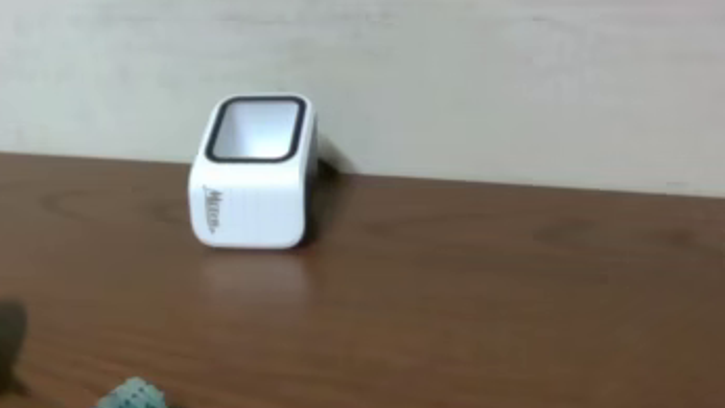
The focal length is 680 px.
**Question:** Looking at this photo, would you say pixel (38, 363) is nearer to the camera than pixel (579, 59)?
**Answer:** yep

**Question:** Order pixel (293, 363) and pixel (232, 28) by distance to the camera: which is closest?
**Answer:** pixel (293, 363)

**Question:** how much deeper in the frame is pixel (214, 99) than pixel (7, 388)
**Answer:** 27 cm

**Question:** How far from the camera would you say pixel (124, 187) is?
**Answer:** 63 cm

